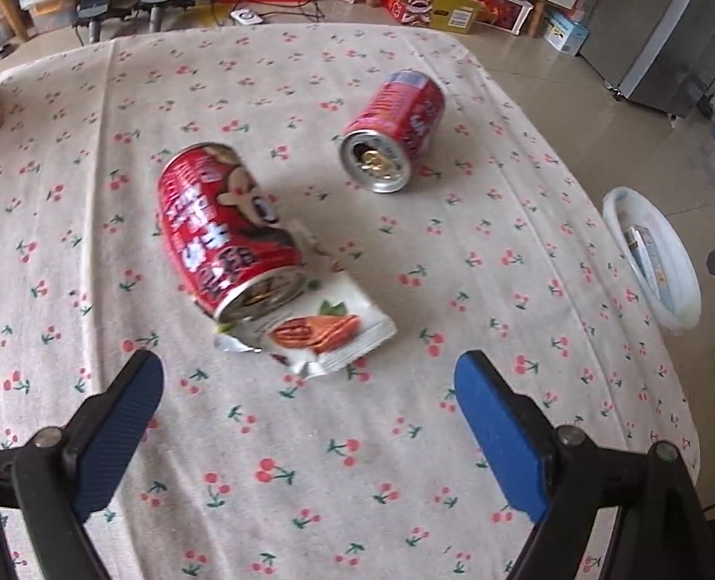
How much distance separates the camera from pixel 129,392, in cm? Approx. 8.5 centimetres
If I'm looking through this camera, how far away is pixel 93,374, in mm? Approx. 158 millimetres
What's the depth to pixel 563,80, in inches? Approx. 45.4 inches
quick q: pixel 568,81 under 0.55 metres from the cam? No
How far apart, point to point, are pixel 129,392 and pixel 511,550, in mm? Approx. 212 millimetres
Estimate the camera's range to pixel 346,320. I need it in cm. Approx. 19.0 centimetres
